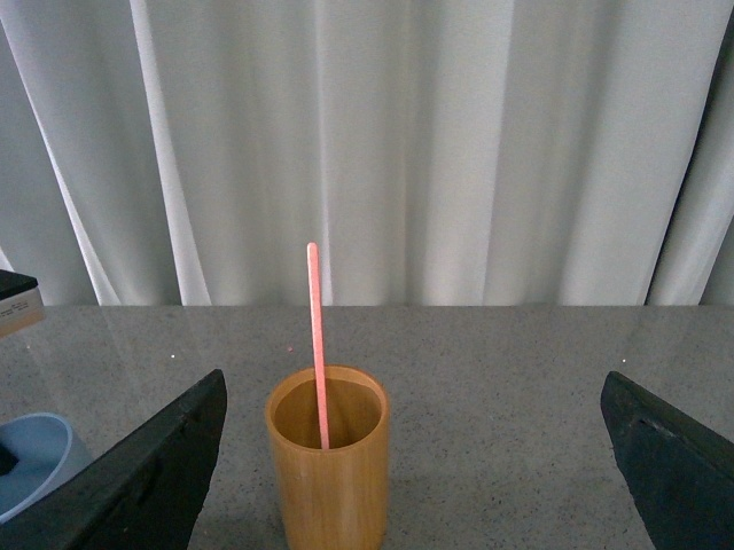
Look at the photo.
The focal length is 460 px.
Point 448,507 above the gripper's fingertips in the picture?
No.
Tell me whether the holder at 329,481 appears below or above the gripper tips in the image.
Below.
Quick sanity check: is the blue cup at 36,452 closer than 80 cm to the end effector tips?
Yes.
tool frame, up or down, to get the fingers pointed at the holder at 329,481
Down.
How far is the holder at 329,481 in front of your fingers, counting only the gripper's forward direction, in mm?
Roughly 103 mm.
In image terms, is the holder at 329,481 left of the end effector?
Yes.
